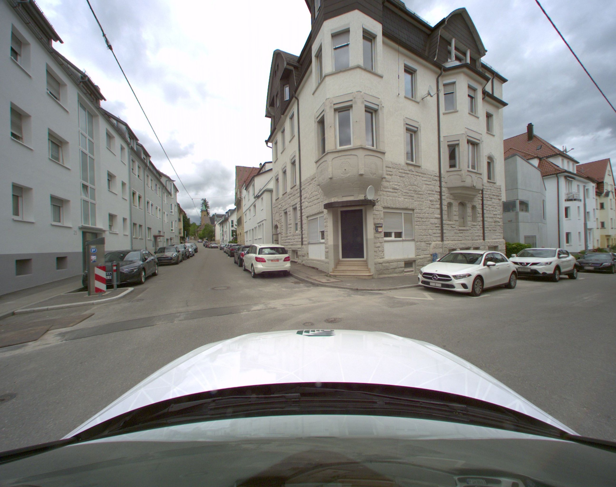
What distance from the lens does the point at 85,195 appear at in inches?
521

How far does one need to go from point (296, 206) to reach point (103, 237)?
12.2 metres

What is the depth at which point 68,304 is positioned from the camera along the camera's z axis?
627 cm

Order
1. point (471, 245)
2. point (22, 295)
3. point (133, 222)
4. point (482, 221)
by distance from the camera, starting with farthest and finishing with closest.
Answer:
point (133, 222)
point (482, 221)
point (471, 245)
point (22, 295)

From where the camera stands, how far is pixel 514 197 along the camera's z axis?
69.1 ft

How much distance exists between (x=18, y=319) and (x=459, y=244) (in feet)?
57.8

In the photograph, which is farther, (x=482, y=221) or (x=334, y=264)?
(x=482, y=221)

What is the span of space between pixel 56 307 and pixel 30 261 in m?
4.92

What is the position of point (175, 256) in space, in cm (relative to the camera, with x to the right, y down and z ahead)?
(-1047, 107, 1769)

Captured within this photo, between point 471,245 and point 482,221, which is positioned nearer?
point 471,245

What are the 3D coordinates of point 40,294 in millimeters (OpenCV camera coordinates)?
(-8908, 1698, 7547)

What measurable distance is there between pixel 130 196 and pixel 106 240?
6679 mm

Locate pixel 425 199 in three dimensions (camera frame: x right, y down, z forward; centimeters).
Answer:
(599, -223, 1221)

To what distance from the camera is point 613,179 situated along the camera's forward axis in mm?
41466

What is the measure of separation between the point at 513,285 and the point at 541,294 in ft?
3.41

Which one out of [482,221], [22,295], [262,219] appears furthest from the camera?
[262,219]

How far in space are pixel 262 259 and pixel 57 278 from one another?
9025mm

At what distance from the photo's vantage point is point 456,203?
13.6 metres

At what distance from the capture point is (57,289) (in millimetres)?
8449

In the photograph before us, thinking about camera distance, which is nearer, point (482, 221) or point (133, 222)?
point (482, 221)

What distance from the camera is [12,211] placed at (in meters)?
7.88

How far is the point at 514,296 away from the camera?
715 cm

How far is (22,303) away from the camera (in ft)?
21.3
